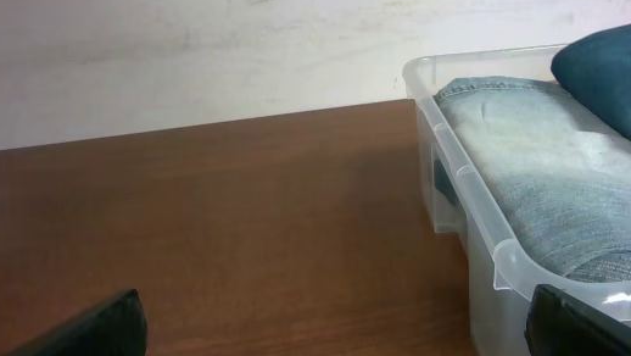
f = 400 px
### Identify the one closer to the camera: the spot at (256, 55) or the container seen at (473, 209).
container seen at (473, 209)

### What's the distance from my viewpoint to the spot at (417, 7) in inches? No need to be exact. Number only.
22

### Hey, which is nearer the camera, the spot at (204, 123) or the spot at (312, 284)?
spot at (312, 284)

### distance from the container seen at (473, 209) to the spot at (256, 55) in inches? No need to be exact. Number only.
18

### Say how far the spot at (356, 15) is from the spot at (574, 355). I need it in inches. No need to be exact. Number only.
22

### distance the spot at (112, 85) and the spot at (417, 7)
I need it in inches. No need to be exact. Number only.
18

